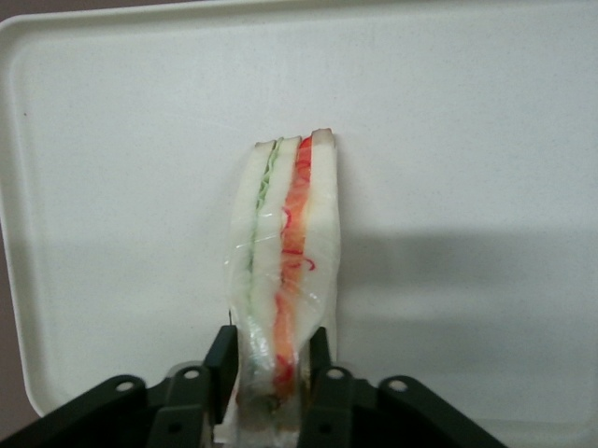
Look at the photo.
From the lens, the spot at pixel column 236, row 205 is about 17 cm away.
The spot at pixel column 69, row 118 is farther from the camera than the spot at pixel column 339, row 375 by 11 cm.
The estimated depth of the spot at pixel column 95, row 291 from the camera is 24 cm.
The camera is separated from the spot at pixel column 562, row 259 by 20 cm.
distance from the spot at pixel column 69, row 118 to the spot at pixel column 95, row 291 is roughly 11 cm
